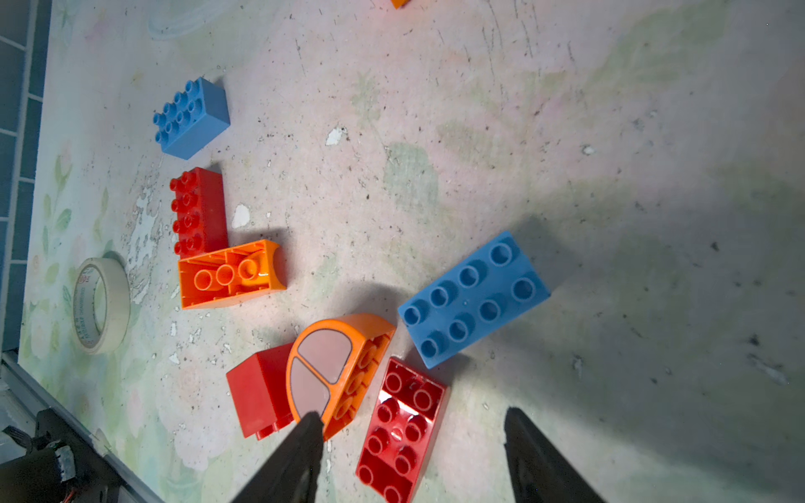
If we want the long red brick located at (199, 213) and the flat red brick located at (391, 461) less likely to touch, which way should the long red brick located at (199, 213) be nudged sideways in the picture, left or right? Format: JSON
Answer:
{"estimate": "left"}
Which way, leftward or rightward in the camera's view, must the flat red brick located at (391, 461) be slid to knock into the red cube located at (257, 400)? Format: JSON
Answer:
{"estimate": "leftward"}
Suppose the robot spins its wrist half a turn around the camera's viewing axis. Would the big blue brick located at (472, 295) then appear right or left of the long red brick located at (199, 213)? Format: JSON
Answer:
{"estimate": "left"}
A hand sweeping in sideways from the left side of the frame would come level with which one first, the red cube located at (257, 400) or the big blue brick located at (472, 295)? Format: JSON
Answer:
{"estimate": "the red cube"}
